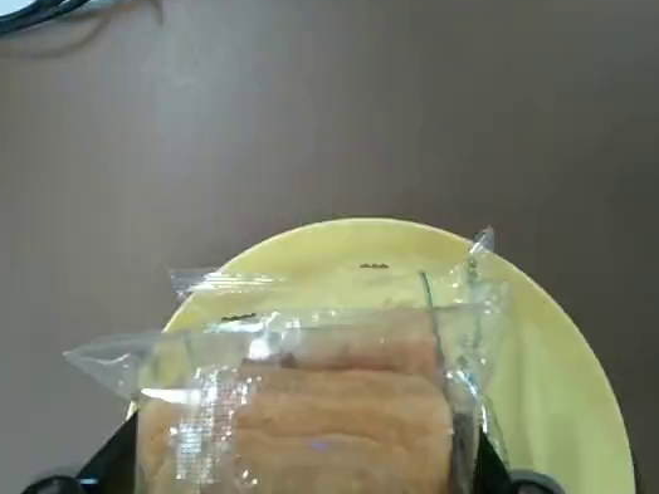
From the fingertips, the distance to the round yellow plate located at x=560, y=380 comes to 96 millimeters.
